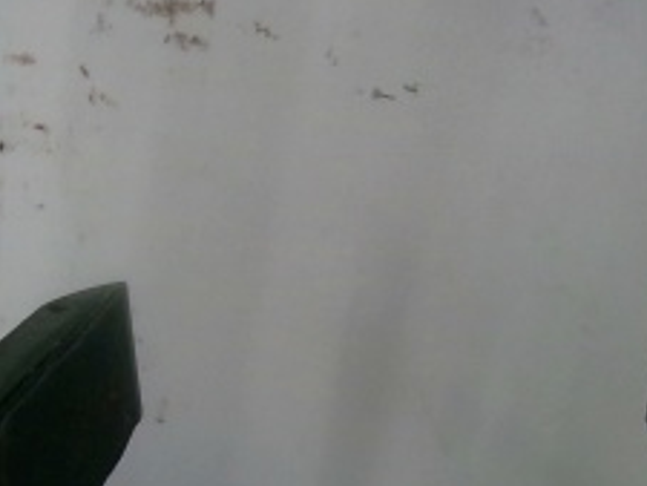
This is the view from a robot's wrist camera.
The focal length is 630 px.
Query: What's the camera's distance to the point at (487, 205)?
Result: 21.2 cm
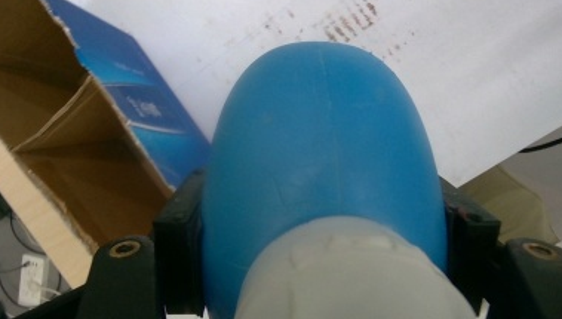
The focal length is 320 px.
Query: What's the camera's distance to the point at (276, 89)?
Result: 8.6 cm
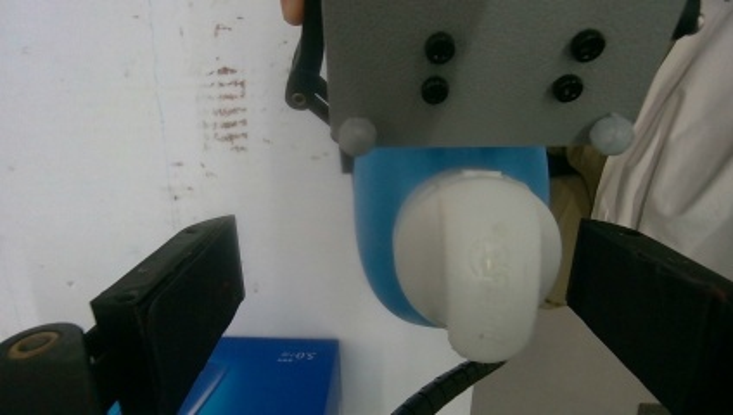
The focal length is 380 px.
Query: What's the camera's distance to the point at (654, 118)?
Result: 36.5 cm
